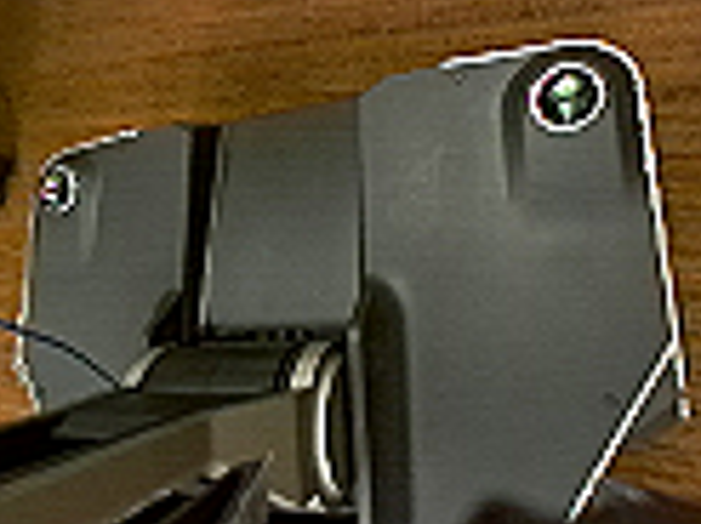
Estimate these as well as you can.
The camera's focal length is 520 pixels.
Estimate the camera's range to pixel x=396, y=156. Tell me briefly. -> About 45.2cm from the camera.
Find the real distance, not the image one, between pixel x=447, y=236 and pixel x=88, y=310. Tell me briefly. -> I get 39.1cm.
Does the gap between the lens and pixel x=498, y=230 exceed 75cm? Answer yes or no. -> no
